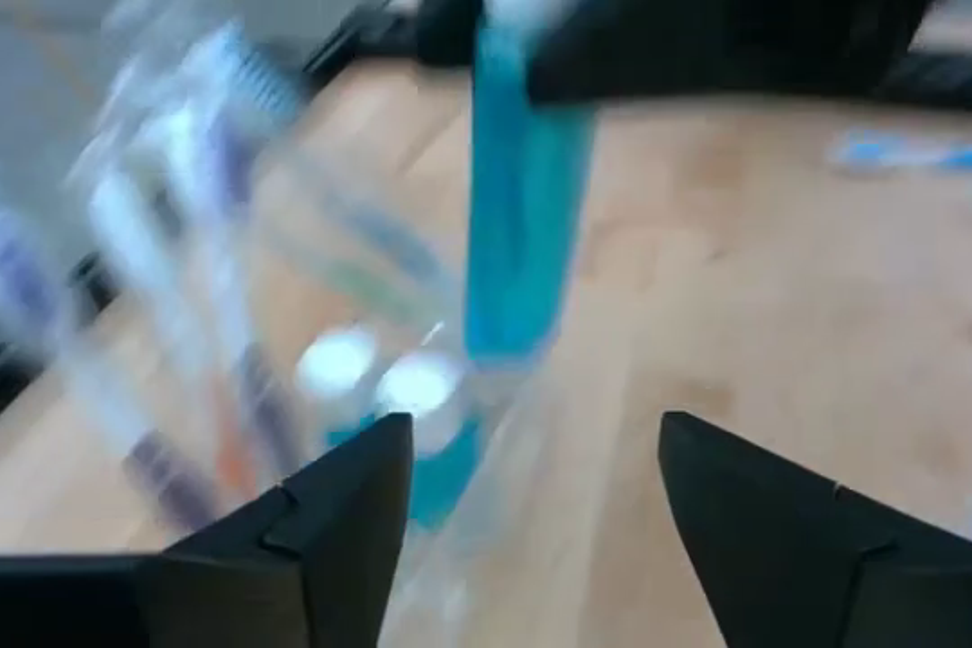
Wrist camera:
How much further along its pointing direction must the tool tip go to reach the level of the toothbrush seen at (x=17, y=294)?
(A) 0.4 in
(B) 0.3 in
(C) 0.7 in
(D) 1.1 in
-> D
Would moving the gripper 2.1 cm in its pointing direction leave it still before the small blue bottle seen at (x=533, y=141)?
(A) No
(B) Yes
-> A
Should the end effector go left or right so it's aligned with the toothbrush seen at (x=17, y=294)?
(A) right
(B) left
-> B
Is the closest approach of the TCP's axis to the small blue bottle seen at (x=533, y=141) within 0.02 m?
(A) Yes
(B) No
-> B
